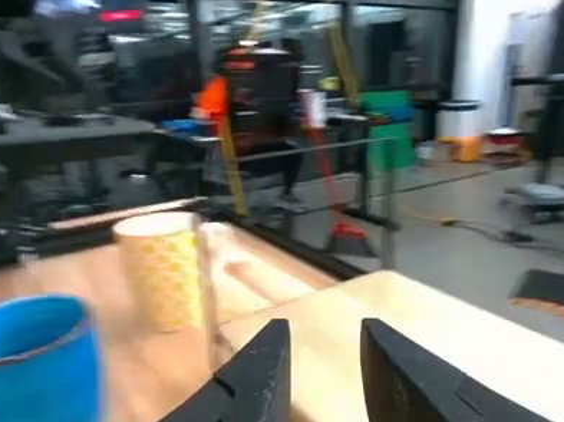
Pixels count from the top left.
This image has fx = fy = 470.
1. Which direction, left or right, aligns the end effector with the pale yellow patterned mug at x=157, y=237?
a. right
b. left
b
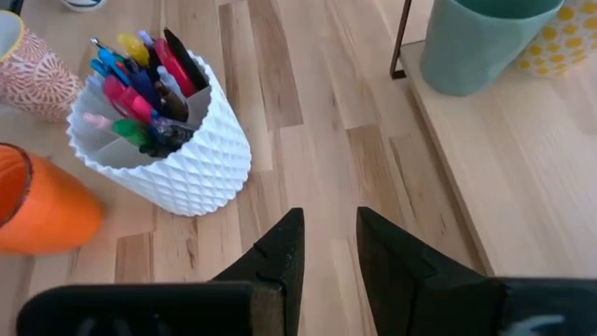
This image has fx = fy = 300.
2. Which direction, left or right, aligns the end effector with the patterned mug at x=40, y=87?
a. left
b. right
a
